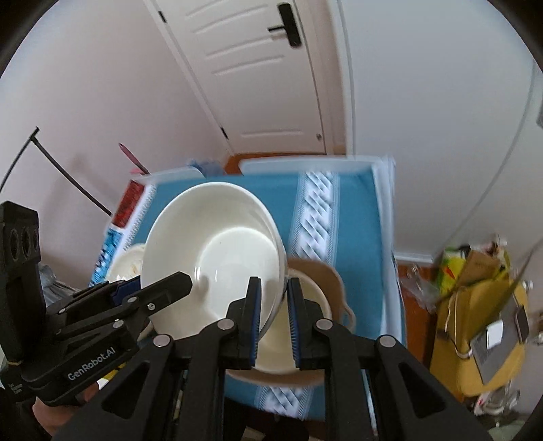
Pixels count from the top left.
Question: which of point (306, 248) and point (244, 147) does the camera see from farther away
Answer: point (244, 147)

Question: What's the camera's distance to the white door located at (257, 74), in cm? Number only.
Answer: 100.1

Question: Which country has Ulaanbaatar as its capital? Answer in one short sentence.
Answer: Ulaanbaatar is the capital of Mongolia.

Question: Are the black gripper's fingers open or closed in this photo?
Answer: Open, with a gap between them

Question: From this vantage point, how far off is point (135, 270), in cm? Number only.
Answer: 36.8

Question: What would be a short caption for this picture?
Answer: Robot gripper at a white cup

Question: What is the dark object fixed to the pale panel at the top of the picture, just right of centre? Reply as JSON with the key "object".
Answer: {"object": "door handle"}

